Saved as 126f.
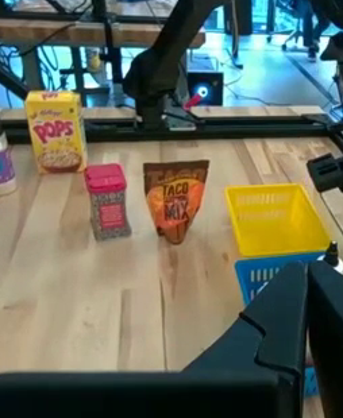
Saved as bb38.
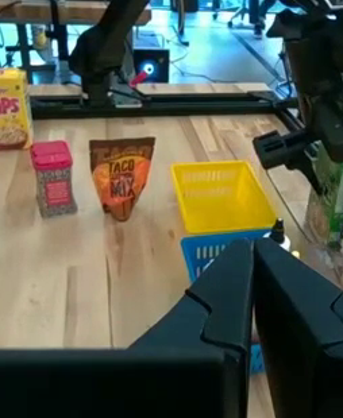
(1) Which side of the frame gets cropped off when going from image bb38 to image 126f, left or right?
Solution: Right
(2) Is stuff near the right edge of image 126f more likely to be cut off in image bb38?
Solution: No
